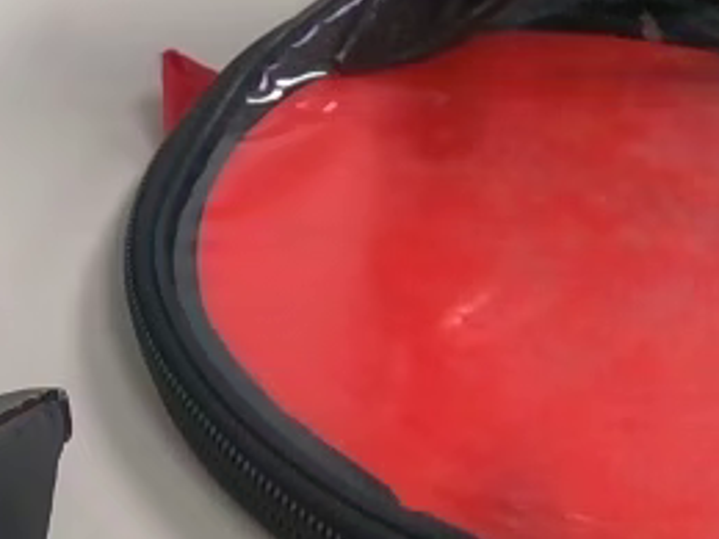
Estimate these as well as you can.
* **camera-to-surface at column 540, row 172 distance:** 0.215 m
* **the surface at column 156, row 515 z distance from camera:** 0.166 m
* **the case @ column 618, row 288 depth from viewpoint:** 0.194 m
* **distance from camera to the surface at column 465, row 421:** 0.169 m
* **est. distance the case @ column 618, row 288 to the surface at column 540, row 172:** 0.032 m
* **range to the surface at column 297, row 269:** 0.193 m
